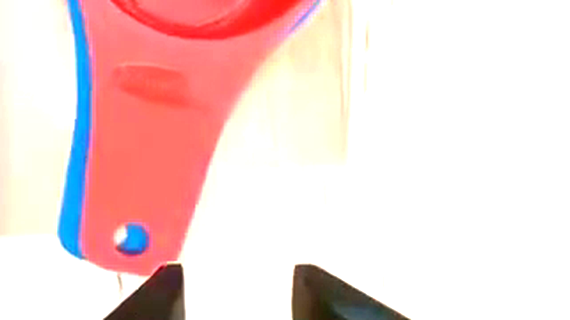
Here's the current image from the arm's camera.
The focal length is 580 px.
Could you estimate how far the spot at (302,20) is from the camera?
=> about 154 mm
